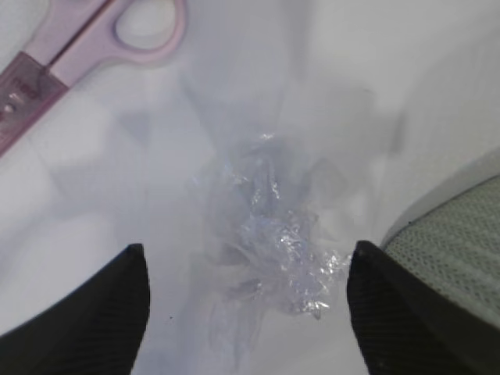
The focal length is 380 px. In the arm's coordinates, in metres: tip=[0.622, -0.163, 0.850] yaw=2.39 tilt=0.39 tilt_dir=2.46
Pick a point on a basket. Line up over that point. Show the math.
Basket: pixel (454, 257)
Spot straight below the gripper: (196, 184)
Gap right in the picture: about 0.108 m
Gap up in the picture: about -0.035 m
Picture right, in the arm's axes = (cos(yaw), sin(yaw)) = (cos(2.39), sin(2.39)) = (-0.731, 0.683)
Picture up, in the arm's axes = (-sin(yaw), cos(yaw)) = (-0.683, -0.731)
Move = gap right * picture right + gap up * picture up = 0.108 * (-0.731, 0.683) + (-0.035) * (-0.683, -0.731) = (-0.055, 0.099) m
New position = tip + move = (0.622, -0.163) + (-0.055, 0.099) = (0.567, -0.064) m
Distance to move = sqrt((-0.055)^2 + 0.099^2) = 0.113 m
Lined up to begin with (within 0.02 m)? 0.113 >= 0.02, so no
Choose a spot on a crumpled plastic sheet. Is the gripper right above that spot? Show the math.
Crumpled plastic sheet: pixel (269, 233)
Spot straight below the gripper: (196, 184)
Gap right in the picture: about 0.034 m
Gap up in the picture: about -0.032 m
Picture right, in the arm's axes = (cos(yaw), sin(yaw)) = (cos(2.39), sin(2.39)) = (-0.731, 0.683)
Picture up, in the arm's axes = (-sin(yaw), cos(yaw)) = (-0.683, -0.731)
Move = gap right * picture right + gap up * picture up = 0.034 * (-0.731, 0.683) + (-0.032) * (-0.683, -0.731) = (-0.003, 0.047) m
New position = tip + move = (0.622, -0.163) + (-0.003, 0.047) = (0.619, -0.116) m
Distance to move = sqrt((-0.003)^2 + 0.047^2) = 0.047 m
Lined up (within 0.02 m)? 0.047 >= 0.02, so no
